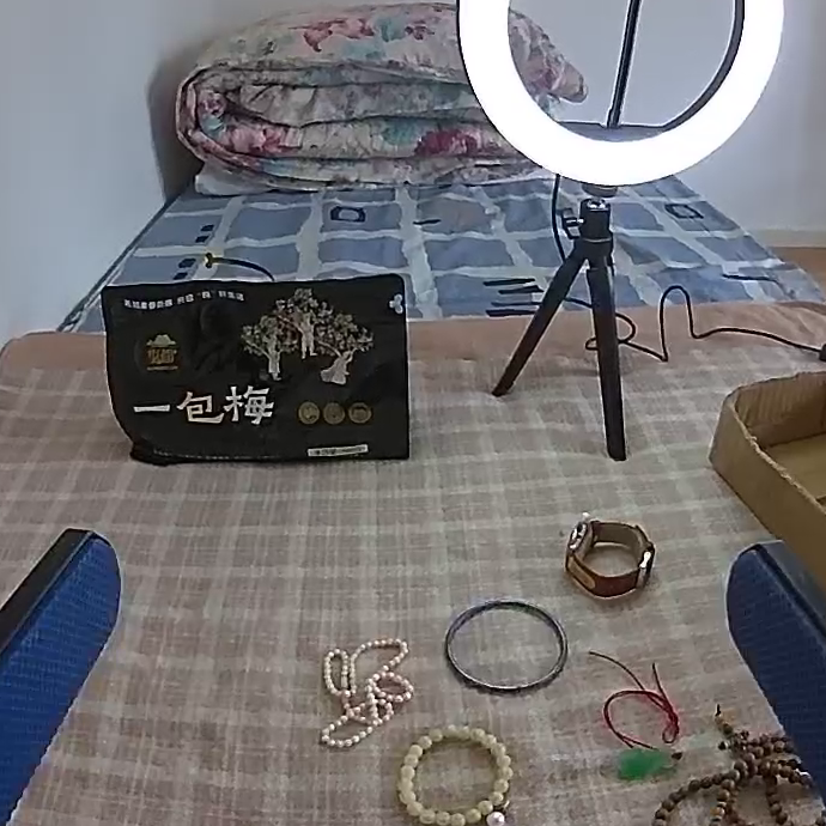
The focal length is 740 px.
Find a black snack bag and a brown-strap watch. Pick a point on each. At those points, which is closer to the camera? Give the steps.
Black snack bag: at (260, 375), depth ≈ 55.8 cm
Brown-strap watch: at (611, 557), depth ≈ 47.0 cm
Compare the depths: 47.0 < 55.8
Closer: brown-strap watch
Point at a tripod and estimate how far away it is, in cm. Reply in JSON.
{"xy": [611, 342], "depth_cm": 58.3}
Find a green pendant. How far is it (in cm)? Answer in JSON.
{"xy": [643, 718], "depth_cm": 35.1}
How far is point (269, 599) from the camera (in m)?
0.443
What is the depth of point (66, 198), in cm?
89.1
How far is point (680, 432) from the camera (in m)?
0.600
